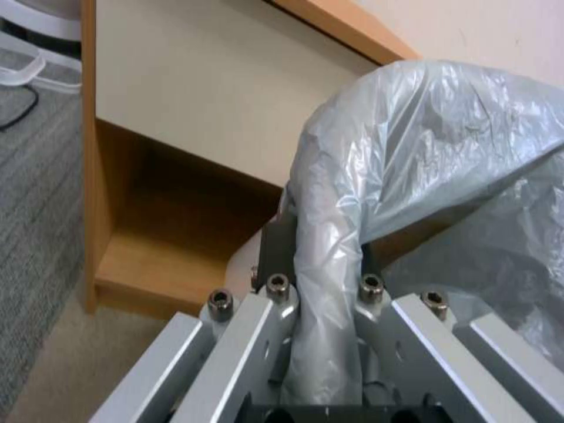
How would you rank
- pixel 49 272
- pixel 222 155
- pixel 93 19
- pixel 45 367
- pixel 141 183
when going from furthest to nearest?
pixel 141 183 > pixel 49 272 > pixel 45 367 > pixel 222 155 > pixel 93 19

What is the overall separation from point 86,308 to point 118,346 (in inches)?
2.72

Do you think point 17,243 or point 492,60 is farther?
point 492,60

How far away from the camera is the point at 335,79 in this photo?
30.1 centimetres

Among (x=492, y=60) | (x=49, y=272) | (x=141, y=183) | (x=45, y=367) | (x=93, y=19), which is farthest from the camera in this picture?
(x=492, y=60)

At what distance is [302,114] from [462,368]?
27.6 cm

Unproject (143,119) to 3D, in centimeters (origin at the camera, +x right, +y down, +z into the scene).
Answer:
(-15.2, -7.5, 31.1)

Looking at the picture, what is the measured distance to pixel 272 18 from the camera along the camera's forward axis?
27.0 centimetres

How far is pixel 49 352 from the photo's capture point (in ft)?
1.332

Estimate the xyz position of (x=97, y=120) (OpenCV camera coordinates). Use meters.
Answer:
(-0.207, -0.076, 0.316)

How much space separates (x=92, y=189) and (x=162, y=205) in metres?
0.208

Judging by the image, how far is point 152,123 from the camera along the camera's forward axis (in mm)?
314

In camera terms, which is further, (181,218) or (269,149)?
(181,218)

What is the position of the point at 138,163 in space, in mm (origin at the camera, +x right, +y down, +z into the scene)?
(-280, -70, 551)

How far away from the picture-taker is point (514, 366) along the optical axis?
0.069 meters

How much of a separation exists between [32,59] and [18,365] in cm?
70.5

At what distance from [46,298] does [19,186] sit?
0.218 metres

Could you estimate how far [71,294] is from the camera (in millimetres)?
466

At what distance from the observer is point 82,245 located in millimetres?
528

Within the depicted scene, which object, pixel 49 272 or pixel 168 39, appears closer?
pixel 168 39

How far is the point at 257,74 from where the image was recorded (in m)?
0.296

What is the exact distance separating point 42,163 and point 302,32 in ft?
2.052

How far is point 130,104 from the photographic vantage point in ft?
0.993
